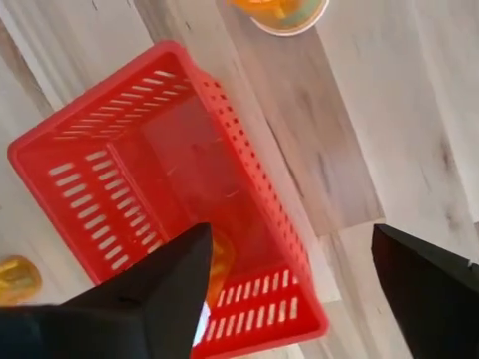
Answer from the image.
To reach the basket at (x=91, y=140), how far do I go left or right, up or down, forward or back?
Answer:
Left by 0.115 m; up by 0.010 m; forward by 0.093 m
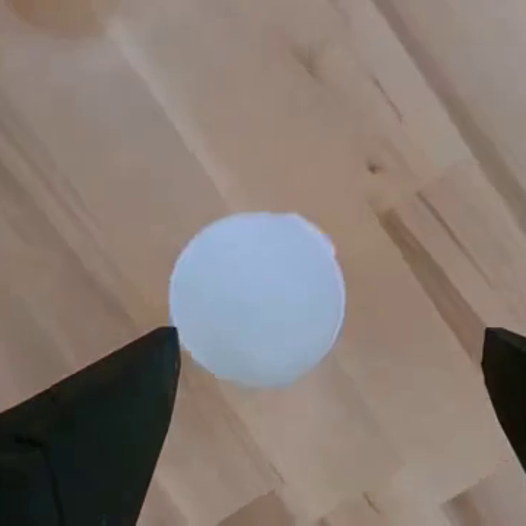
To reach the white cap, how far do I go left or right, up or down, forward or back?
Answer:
Left by 0.020 m; up by 0.006 m; forward by 0.013 m
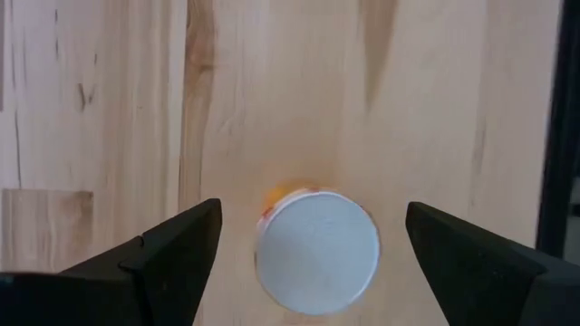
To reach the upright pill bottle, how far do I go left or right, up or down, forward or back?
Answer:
Left by 0.001 m; down by 0.010 m; back by 0.007 m
